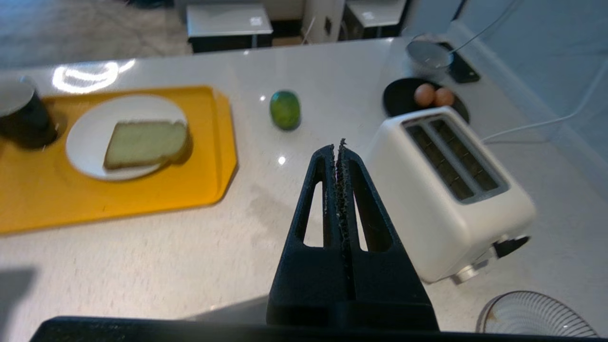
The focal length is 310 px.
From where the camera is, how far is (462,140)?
0.444 meters

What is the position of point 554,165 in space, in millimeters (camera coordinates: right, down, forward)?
(541, -16, 659)

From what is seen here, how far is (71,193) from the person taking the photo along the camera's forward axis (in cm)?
49.7

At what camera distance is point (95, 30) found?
2041mm

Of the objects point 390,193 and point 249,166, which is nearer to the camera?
point 390,193

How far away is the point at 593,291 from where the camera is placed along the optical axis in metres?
0.501

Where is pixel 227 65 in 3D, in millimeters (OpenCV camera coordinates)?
(-188, -257, 731)

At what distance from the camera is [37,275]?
16.69 inches

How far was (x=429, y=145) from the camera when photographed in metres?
0.433

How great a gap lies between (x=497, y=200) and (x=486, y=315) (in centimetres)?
17.9

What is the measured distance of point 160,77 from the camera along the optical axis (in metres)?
0.682

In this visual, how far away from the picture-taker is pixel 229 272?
1.498ft

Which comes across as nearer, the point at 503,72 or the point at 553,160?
the point at 553,160

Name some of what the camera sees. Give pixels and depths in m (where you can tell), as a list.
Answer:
- lime (285,109): 0.593 m
- wire rack (536,318)
- white toaster (451,190): 0.387 m
- bread (145,144): 0.533 m

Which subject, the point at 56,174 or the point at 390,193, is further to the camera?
the point at 56,174

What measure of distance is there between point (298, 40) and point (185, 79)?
6.220 feet

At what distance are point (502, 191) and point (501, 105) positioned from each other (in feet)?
1.581

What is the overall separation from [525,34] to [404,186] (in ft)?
1.973
